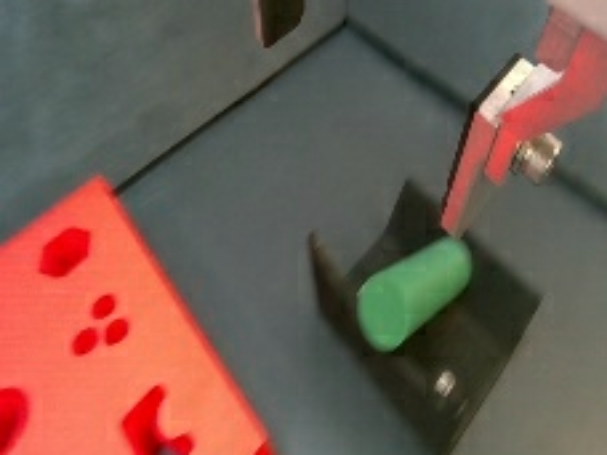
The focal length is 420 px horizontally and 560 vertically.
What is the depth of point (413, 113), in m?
0.44
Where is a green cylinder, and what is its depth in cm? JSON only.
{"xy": [400, 299], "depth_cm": 22.9}
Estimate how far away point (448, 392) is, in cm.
27.7
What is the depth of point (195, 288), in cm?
34.5
